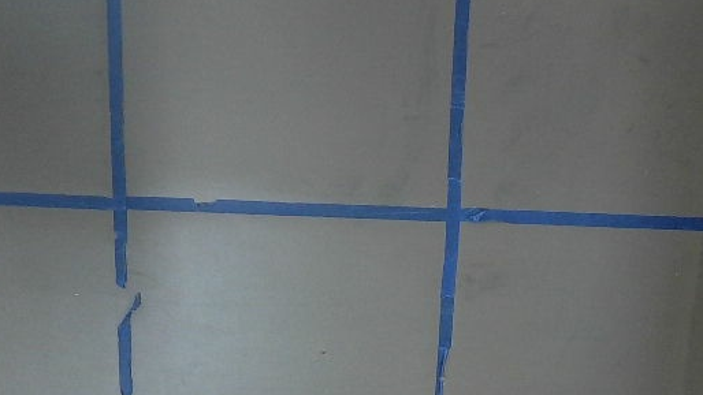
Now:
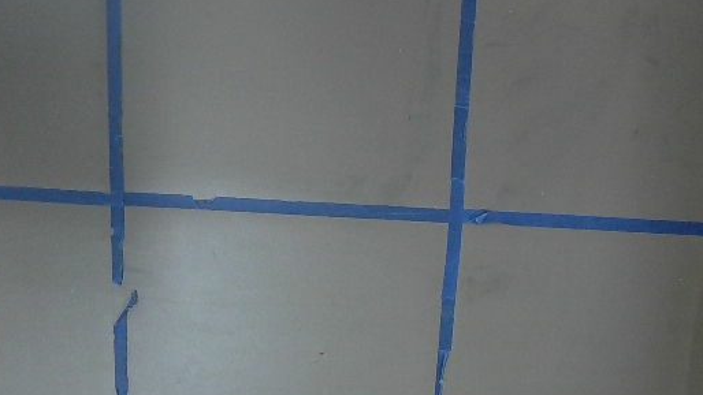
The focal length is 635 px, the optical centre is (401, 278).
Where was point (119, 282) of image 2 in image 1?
[123, 285]
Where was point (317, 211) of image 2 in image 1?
[317, 212]
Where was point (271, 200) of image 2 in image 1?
[271, 202]
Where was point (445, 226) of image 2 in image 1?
[443, 224]
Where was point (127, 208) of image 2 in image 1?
[130, 212]
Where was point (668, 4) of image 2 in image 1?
[658, 3]
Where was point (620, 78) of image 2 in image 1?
[612, 77]
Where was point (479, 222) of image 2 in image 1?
[476, 220]
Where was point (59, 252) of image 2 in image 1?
[63, 256]
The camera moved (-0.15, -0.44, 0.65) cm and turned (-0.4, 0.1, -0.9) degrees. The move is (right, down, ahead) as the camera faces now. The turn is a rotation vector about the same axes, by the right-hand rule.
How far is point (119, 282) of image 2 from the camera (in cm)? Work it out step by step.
In image 1: (123, 285)
Lens distortion: small
Corrected for the turn = (123, 285) rotated by (0.4, -0.1, 0.9) degrees = (122, 276)
Parallax in y = 276 - 282 = -6 px, too small to triangulate
Estimated depth: about 47.0 cm
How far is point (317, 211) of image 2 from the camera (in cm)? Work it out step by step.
In image 1: (317, 212)
Lens distortion: small
Corrected for the turn = (317, 212) rotated by (0.4, -0.1, 0.9) degrees = (317, 206)
Parallax in y = 206 - 211 = -5 px, too small to triangulate
Estimated depth: about 45.8 cm
